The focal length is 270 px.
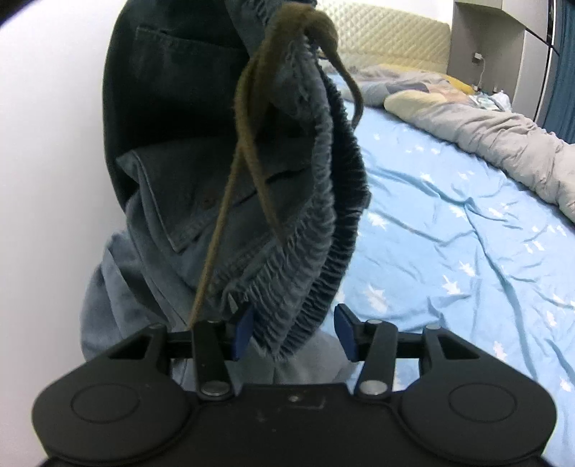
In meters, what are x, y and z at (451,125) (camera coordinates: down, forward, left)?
(-0.326, 0.579, -0.427)

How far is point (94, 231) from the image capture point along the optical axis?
0.827 metres

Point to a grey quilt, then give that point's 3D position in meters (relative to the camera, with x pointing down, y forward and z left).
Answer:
[503, 144], at (-0.262, 0.493, -0.542)

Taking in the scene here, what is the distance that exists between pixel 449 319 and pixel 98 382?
1.063 feet

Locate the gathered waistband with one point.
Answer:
(323, 230)

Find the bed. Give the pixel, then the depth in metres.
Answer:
[449,230], 0.378 metres

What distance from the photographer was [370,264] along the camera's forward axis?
336 mm

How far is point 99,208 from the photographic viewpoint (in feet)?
2.872

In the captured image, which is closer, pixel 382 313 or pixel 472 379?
pixel 472 379

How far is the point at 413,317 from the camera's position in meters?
0.274

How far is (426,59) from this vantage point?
1.297 metres

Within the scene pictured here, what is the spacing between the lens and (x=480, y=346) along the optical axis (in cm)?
23.6

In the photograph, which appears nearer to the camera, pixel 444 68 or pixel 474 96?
pixel 474 96

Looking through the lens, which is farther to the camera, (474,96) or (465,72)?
(465,72)

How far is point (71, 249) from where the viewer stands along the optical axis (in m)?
0.657

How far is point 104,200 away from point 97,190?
2.61 inches

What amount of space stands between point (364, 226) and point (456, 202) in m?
0.211

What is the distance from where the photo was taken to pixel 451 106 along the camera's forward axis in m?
0.582

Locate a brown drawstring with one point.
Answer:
(248, 144)

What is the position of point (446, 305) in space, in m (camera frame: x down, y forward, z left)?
(0.074, 0.282, -0.185)
